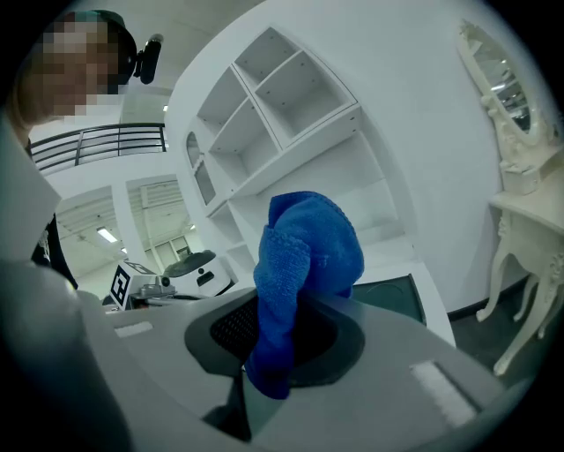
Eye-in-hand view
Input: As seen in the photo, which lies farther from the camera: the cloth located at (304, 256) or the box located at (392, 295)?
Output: box
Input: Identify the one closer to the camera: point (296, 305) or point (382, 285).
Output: point (296, 305)
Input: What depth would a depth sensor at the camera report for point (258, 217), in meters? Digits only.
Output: 0.821
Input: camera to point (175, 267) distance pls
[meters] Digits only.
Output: 0.974
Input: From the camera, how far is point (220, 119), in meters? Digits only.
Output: 0.773
